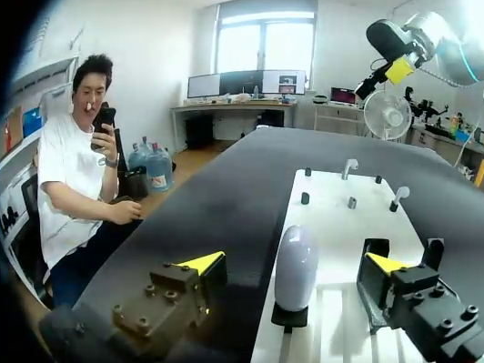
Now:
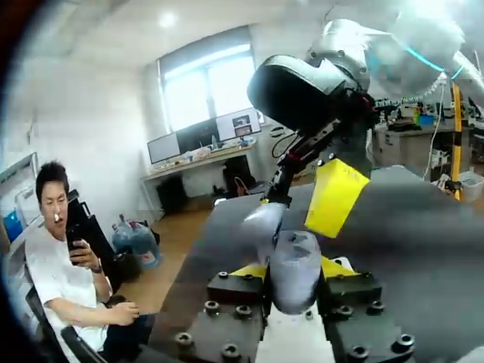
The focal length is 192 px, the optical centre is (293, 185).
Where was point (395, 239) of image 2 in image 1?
[424, 185]
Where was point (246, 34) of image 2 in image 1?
[313, 2]
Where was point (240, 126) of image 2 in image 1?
[286, 84]
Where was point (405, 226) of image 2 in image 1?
[432, 181]
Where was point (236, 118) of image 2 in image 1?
[284, 76]
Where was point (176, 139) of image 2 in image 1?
[219, 80]
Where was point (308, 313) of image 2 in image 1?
[350, 200]
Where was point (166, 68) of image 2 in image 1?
[226, 14]
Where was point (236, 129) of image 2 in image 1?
[281, 86]
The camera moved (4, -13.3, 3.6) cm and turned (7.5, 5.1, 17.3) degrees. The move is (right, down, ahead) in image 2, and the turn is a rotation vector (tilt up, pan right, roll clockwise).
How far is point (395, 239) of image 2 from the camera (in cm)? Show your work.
Match in image 1: (424, 185)
Lens distortion: too large to triangulate
Depth by eye ≈ 31.1 cm
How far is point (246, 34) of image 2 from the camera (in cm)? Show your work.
Match in image 1: (313, 2)
Lens distortion: too large to triangulate
Depth by eye ≈ 212.8 cm
